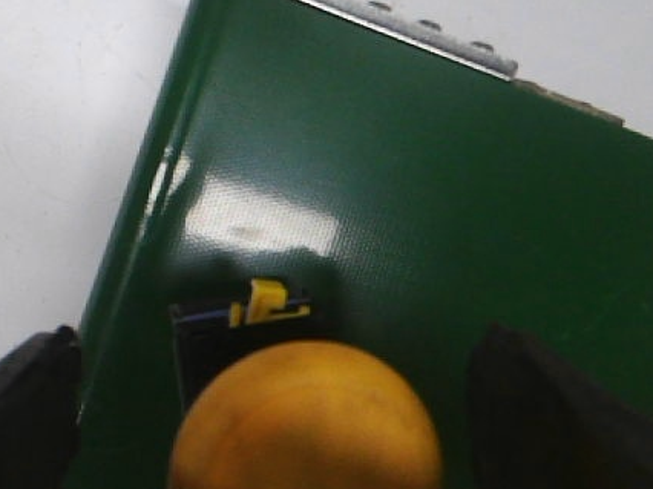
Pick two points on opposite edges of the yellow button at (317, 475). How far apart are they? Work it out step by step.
Actual span ≈ 4.7 cm
Edges: (169, 475), (442, 475)
Span in the image = 442 − 169 = 273 px
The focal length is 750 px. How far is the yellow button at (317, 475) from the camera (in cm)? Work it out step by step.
Distance from the camera = focal length × actual span ÷ span in the image = 750 × 4.7 ÷ 273 = 12.9 cm
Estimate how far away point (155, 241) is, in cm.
17.2
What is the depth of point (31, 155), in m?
0.23
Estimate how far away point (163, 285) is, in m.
0.17
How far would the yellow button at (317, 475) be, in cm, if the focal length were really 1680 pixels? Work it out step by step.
Distance from the camera = focal length × actual span ÷ span in the image = 1680 × 4.7 ÷ 273 = 28.9 cm
